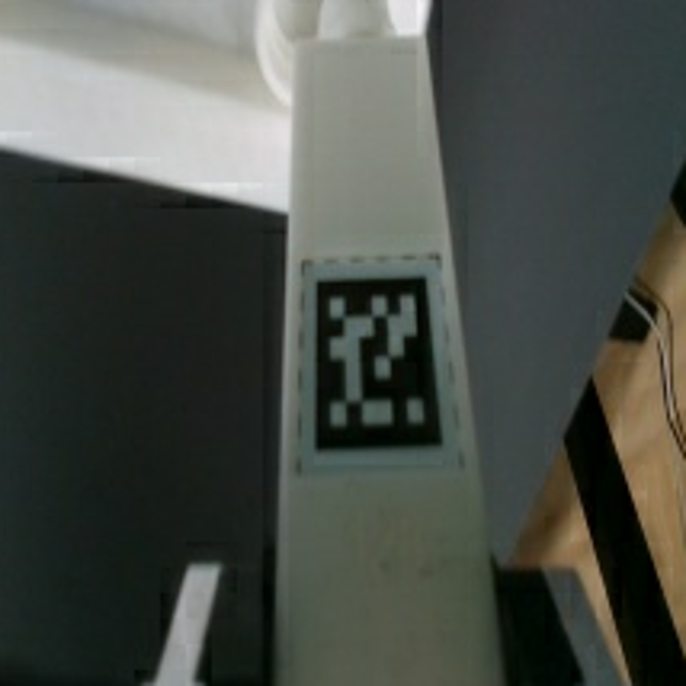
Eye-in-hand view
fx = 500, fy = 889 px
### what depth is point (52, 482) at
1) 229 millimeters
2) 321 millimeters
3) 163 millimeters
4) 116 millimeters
2) 321 millimeters

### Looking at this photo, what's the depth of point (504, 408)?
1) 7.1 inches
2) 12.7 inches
2) 12.7 inches

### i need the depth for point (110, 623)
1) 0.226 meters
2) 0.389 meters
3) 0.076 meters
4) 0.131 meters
2) 0.389 meters

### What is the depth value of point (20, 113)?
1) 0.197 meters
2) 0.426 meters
1) 0.197 meters

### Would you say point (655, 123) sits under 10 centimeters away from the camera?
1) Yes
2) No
2) No

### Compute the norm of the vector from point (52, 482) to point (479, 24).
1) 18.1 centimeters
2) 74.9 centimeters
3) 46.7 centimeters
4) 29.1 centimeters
4) 29.1 centimeters

